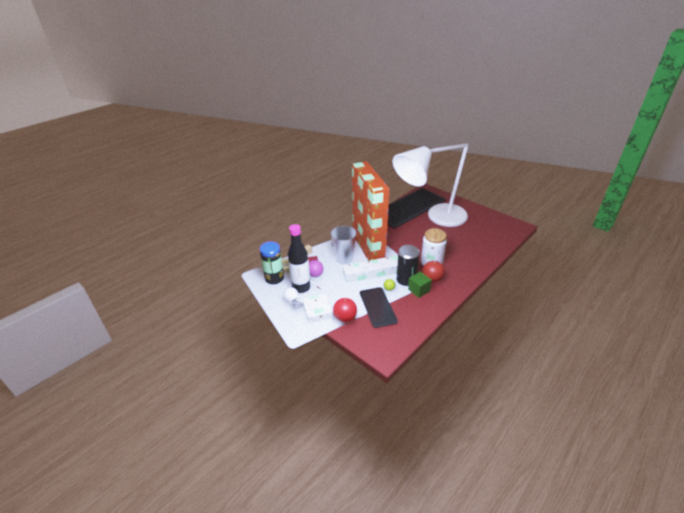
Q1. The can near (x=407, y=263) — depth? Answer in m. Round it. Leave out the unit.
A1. 1.3

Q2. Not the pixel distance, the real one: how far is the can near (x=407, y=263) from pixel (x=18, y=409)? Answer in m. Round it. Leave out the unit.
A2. 1.8

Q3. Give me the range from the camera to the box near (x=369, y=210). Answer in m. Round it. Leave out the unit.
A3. 1.3

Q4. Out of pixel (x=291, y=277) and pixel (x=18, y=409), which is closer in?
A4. pixel (x=291, y=277)

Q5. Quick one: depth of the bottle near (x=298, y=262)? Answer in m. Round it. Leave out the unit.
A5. 1.3

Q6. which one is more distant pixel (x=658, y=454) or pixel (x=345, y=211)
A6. pixel (x=345, y=211)

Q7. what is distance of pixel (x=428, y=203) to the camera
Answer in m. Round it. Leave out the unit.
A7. 1.7

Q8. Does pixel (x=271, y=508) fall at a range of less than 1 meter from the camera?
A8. No.

